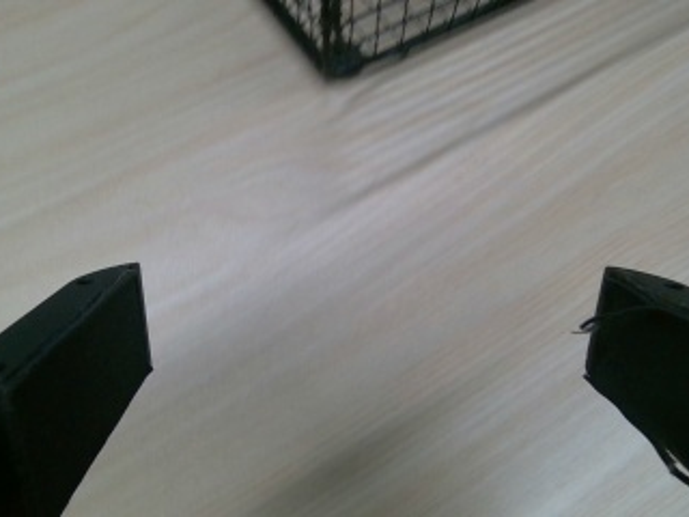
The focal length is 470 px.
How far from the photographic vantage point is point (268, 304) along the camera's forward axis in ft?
0.553

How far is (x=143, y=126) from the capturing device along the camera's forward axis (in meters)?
0.199

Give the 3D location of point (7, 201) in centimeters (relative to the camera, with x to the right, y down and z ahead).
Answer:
(-13.8, -2.3, 18.4)

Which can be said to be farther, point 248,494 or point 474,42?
point 474,42

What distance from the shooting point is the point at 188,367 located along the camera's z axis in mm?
160

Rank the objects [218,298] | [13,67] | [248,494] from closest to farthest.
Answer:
[248,494] → [218,298] → [13,67]

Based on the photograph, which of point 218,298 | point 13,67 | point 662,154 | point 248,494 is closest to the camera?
point 248,494

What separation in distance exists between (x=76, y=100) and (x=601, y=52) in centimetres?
23.8

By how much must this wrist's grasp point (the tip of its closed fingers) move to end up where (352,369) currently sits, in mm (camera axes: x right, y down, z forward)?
(-2, 30, 46)

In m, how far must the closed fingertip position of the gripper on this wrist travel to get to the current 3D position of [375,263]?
0.062

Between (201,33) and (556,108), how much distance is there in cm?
16.7

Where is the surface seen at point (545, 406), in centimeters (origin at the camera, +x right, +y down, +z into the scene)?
(6.5, 4.8, 15.4)

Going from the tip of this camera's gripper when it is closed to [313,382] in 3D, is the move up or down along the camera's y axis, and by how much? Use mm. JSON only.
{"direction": "down", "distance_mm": 34}

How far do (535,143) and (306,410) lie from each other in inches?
5.48

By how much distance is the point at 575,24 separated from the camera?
0.727 ft

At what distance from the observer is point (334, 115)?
201 mm

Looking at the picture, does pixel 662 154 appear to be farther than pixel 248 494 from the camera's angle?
Yes

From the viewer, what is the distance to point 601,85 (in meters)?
0.207

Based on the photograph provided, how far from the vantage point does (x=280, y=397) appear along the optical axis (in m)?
0.156

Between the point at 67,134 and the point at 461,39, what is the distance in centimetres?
18.2

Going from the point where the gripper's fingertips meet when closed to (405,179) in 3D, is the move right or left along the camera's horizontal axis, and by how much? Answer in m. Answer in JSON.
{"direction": "right", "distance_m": 0.020}

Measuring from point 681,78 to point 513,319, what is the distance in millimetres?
139

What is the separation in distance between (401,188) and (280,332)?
7.4 cm

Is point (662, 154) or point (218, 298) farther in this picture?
point (662, 154)

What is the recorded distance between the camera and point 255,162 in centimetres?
19.2

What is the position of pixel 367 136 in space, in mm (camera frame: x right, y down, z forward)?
(9, -51, 197)

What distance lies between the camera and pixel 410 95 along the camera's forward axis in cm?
20.5
